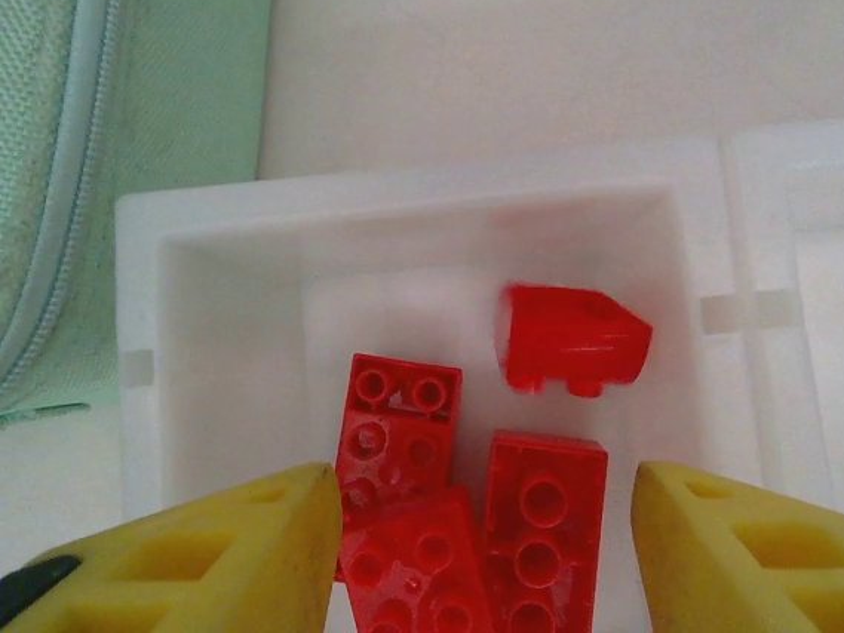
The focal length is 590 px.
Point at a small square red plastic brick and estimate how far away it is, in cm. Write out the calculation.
Position in the image: (413, 565)
Edge pixels: (347, 589), (482, 556)
Size in the image = sqrt((482 - 347)^2 + (589 - 556)^2) = 139 px
Actual size ≈ 3.3 cm
Depth = focal length * actual size / size in the image = 590 * 3.3 / 139 = 14.0 cm
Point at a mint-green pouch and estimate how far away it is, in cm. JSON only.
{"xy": [137, 21], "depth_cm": 12.5}
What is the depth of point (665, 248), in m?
0.117
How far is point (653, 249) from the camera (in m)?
0.125
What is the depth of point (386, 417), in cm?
16.1
